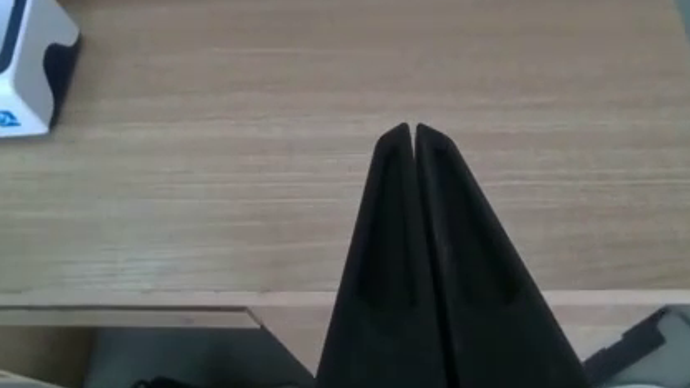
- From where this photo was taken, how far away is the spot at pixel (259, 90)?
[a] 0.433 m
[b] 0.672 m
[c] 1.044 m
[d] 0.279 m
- a
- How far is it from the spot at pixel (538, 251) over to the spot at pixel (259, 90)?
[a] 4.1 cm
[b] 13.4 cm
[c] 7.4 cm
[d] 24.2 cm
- d
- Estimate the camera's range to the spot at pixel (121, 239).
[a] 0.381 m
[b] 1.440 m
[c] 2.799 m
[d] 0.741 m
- a
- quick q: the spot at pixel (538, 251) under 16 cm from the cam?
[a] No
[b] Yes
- a
